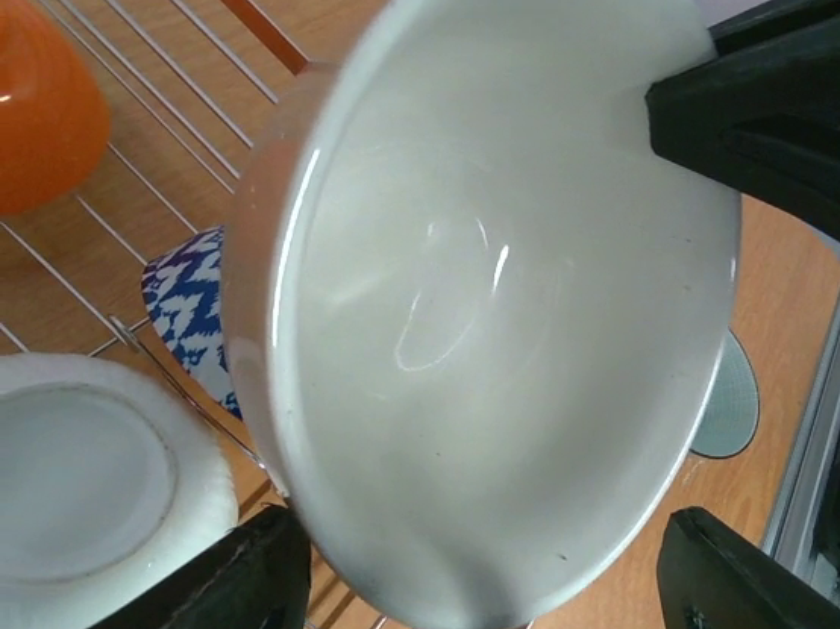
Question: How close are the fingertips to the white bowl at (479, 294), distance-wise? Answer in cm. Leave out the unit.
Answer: 7.1

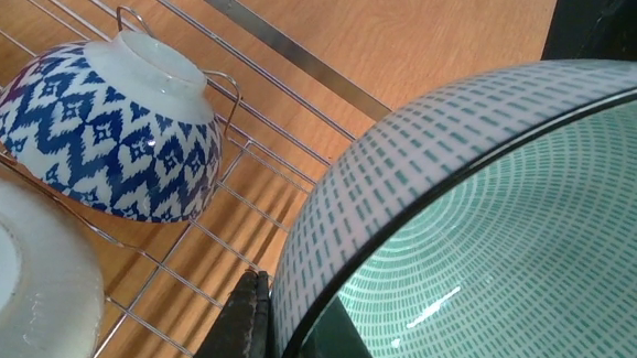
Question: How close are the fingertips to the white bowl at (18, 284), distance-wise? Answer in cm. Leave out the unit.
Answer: 10.5

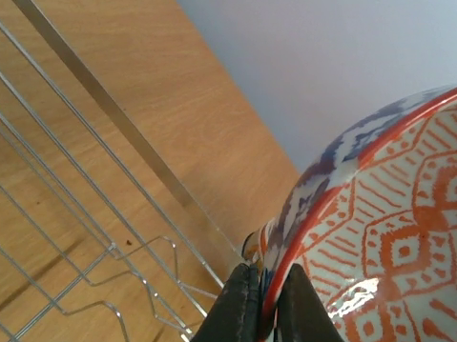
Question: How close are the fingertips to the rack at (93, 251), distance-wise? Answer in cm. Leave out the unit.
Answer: 28.7

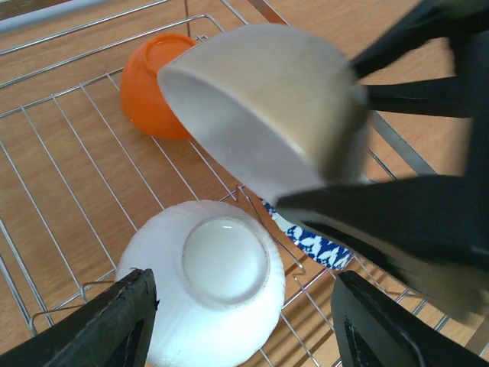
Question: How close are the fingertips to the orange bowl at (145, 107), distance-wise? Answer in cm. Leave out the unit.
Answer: 23.2

